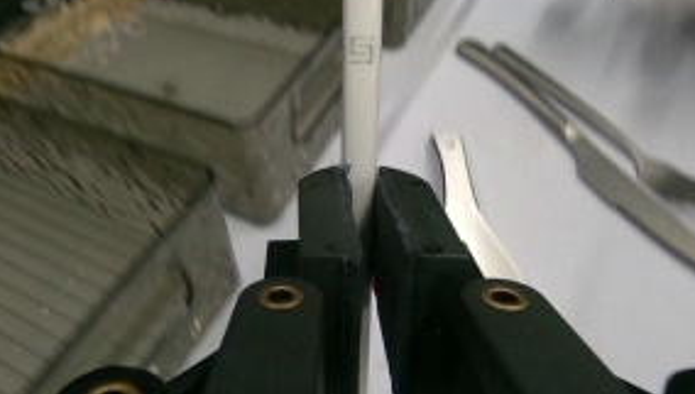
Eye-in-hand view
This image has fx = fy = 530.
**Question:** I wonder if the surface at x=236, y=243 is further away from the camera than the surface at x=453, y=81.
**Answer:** No

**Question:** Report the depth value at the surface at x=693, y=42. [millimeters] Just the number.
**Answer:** 385

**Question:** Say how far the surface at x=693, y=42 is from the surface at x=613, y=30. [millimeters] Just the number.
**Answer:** 53

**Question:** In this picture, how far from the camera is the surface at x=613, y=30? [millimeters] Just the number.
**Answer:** 398

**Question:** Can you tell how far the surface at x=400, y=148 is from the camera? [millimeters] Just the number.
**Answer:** 327

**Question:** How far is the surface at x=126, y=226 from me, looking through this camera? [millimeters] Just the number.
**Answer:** 290

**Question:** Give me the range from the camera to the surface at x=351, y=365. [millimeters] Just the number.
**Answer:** 82

